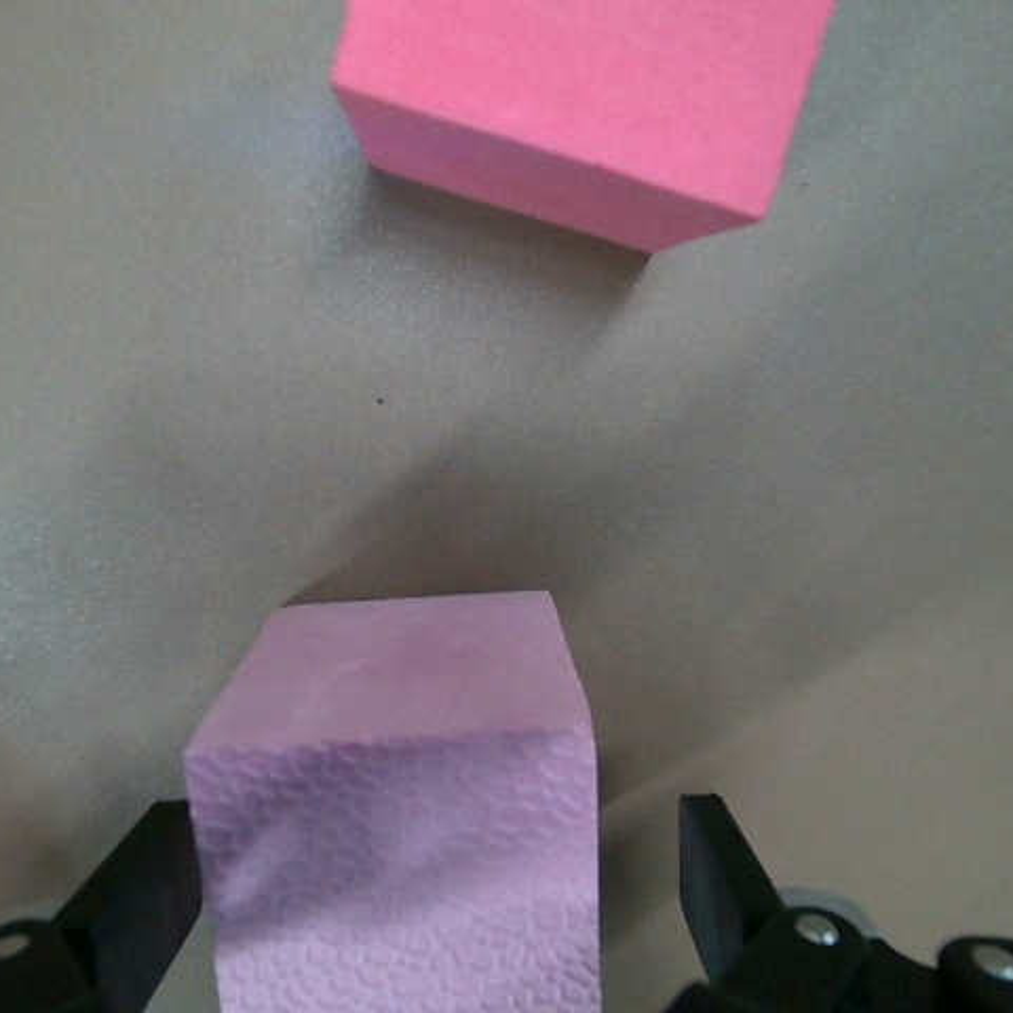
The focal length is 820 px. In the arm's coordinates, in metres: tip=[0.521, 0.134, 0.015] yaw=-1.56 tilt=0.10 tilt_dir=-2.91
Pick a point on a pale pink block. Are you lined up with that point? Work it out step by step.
Pale pink block: at (395, 834)
Going straight down, the gripper lands at: (440, 807)
Gap right in the image ≈ -0.004 m
Gap up in the image ≈ 0.023 m (as if seen from straight overhead; perspective puts the point's pixel below the landing spot)
Image right, in the arm's axes = (cos(yaw), sin(yaw)) = (cos(-1.56), sin(-1.56)) = (0.011, -1.000)
Image up, in the arm's axes = (-sin(yaw), cos(yaw)) = (1.000, 0.011)
Move = gap right * image right + gap up * image up = -0.004 * (0.011, -1.000) + 0.023 * (1.000, 0.011) = (0.023, 0.004) m
Goal = tip + move = (0.521, 0.134) + (0.023, 0.004) = (0.544, 0.138) m
Length of the move = sqrt(0.023^2 + 0.004^2) = 0.023 m
Lined up (within 0.02 m)? 0.023 >= 0.02, so no
